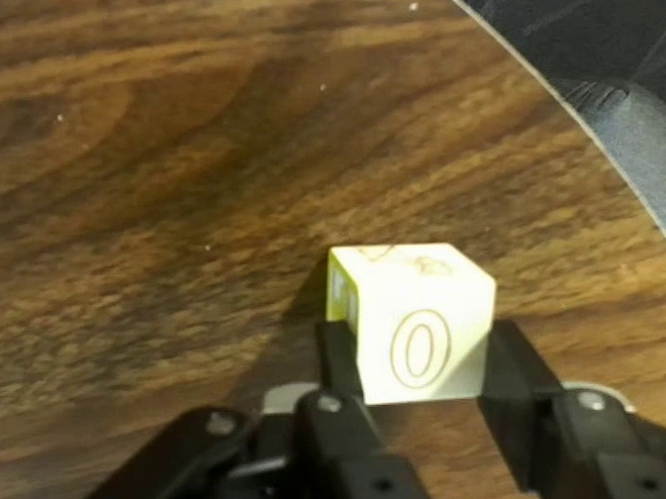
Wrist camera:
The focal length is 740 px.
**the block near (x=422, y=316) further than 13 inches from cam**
No.

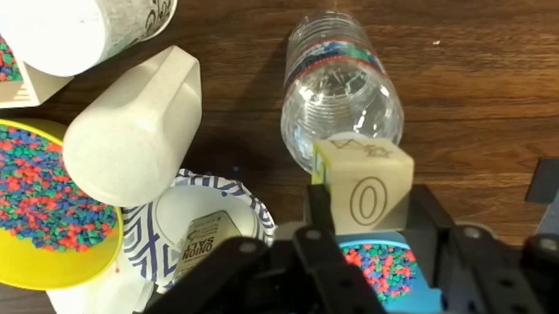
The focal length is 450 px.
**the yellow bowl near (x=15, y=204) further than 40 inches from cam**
No.

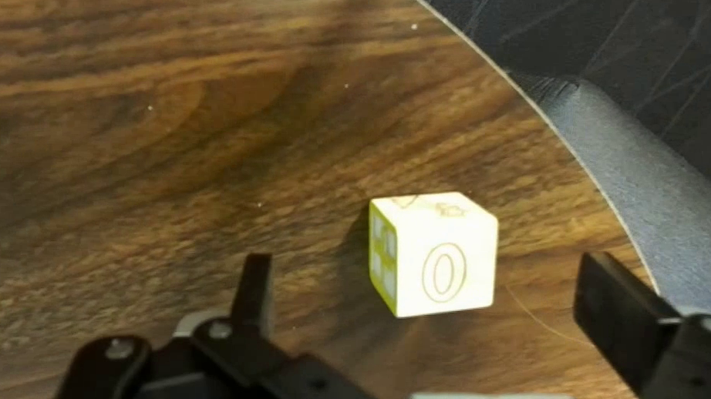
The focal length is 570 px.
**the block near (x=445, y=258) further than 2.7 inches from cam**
Yes.

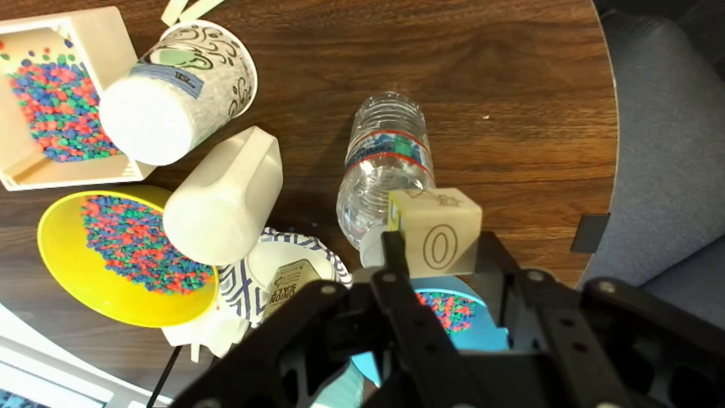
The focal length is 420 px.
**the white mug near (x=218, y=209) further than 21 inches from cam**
No.

